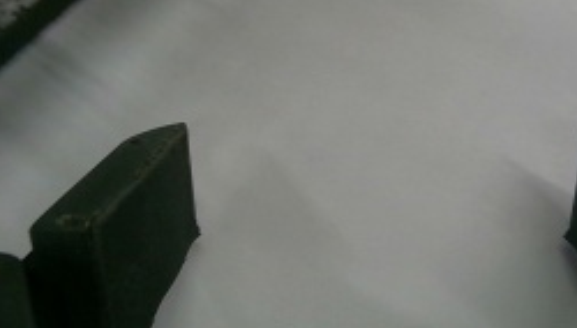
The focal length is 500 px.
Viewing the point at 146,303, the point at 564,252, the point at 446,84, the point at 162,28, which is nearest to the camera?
the point at 146,303

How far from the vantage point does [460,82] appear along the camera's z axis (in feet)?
0.384

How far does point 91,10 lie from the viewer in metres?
0.144

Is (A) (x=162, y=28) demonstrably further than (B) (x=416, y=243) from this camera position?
Yes

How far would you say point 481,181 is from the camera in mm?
106

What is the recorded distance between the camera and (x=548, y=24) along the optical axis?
12.1cm

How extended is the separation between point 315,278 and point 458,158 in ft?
0.133

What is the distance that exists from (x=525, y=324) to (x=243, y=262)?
0.184ft

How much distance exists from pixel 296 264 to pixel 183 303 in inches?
0.93

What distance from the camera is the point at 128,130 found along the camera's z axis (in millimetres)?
125

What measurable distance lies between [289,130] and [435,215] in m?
0.039

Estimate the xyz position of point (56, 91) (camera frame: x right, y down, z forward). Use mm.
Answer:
(-59, -19, 133)

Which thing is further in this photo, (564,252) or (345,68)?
(345,68)

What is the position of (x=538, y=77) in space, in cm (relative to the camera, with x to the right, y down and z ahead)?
(6.1, -2.1, 11.5)

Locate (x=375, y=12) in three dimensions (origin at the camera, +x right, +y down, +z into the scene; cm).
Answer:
(2.3, -4.1, 13.0)

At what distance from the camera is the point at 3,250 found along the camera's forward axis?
0.114 metres

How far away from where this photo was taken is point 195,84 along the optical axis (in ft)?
0.420

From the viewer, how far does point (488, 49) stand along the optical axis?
0.394 ft

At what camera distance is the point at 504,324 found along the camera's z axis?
0.306 feet

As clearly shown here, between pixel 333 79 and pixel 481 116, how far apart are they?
0.037 meters

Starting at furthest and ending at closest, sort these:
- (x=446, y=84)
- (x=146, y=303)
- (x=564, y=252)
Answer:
(x=446, y=84), (x=564, y=252), (x=146, y=303)

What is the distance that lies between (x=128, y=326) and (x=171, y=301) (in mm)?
36

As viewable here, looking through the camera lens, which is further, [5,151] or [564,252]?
[5,151]
